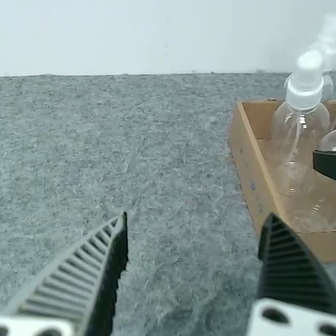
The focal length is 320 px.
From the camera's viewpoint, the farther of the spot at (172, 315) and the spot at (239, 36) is the spot at (239, 36).
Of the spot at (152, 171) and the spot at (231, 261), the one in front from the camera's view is the spot at (231, 261).
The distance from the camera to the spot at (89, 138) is 363 mm.
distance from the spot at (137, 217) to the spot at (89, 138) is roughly 122 mm
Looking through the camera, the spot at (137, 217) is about 295 mm away.
